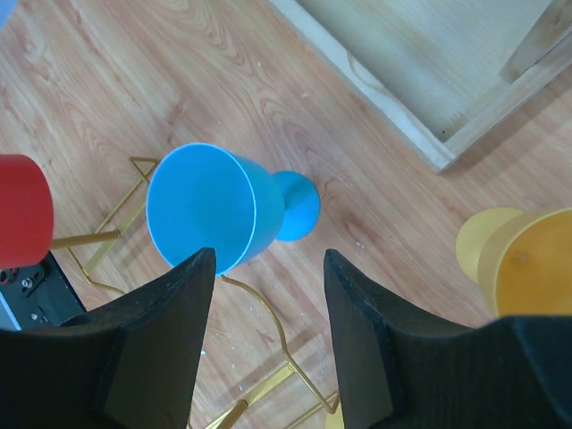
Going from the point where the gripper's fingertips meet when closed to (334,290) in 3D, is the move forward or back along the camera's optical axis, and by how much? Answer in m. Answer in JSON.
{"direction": "back", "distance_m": 0.027}

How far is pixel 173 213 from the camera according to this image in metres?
0.248

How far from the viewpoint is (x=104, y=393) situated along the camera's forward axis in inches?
2.40

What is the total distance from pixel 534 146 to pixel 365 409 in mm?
309

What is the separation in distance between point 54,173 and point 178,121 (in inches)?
8.63

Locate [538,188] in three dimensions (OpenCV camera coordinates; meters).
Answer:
(0.218, -0.021, 0.295)

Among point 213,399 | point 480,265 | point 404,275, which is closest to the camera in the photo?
point 480,265

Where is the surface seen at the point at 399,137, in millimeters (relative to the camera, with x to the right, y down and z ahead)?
(101, -65, 302)

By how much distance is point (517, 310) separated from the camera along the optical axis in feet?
0.732

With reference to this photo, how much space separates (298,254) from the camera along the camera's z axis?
0.370 metres

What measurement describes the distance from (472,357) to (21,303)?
0.638 meters

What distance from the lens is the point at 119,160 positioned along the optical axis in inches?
17.64

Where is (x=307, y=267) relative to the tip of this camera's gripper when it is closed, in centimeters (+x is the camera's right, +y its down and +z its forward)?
(3.1, 3.9, 21.9)

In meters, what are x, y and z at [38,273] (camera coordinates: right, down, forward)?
(-0.351, 0.089, 0.495)

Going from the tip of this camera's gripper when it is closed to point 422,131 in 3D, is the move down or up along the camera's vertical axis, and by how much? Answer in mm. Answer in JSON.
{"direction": "up", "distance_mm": 84}

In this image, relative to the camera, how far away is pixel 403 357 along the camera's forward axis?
0.179 ft

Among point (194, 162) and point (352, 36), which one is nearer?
point (194, 162)

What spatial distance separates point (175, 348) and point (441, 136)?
0.979 ft

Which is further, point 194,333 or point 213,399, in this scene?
point 213,399

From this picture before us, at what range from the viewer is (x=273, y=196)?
0.238m

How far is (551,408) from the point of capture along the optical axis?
0.030 meters

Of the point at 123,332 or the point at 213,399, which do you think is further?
the point at 213,399

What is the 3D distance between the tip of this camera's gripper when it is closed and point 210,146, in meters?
0.097

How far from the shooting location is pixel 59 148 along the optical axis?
0.484 m

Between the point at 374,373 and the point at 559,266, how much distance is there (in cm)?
23.6

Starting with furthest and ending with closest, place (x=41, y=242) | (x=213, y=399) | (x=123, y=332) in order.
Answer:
1. (x=213, y=399)
2. (x=41, y=242)
3. (x=123, y=332)

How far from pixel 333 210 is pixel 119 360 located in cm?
30.5
